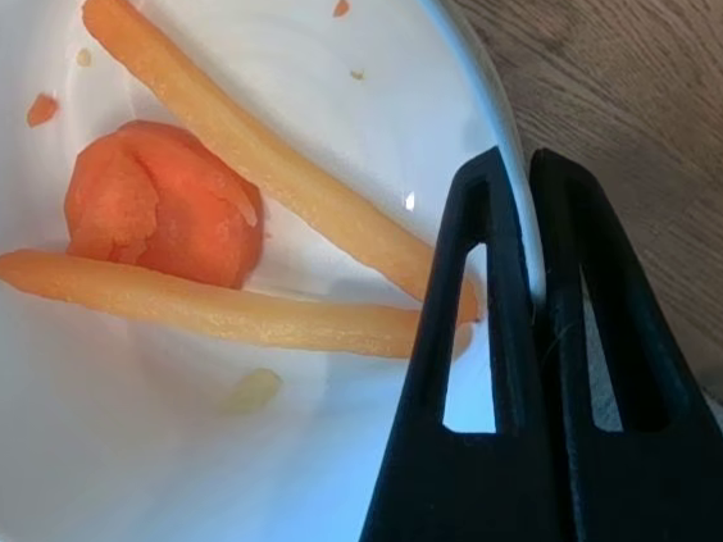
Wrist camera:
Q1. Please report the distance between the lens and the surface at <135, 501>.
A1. 15.8 centimeters, roughly.

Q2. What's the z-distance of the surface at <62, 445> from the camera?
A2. 16.1 centimeters from the camera.

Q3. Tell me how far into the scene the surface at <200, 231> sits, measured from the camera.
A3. The camera is 15.7 centimeters from the surface at <200, 231>.

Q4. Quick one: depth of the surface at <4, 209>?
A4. Approximately 16.4 centimeters.

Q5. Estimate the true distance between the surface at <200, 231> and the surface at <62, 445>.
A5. Straight line: 4.6 centimeters.

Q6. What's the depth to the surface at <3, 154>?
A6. 16.1 centimeters, roughly.

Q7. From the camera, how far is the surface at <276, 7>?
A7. The surface at <276, 7> sits about 14.2 centimeters away.

